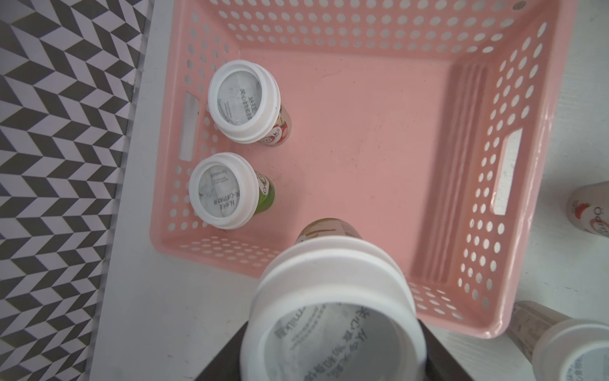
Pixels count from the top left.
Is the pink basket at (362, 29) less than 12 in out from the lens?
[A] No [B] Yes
[B] Yes
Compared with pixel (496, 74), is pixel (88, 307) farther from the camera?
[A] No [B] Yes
[B] Yes
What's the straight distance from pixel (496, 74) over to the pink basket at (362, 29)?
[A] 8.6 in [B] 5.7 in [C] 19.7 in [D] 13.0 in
[B] 5.7 in
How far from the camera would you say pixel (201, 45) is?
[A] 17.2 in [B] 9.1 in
[B] 9.1 in
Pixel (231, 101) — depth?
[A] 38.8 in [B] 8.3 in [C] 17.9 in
[B] 8.3 in
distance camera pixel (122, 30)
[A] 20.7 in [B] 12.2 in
[B] 12.2 in
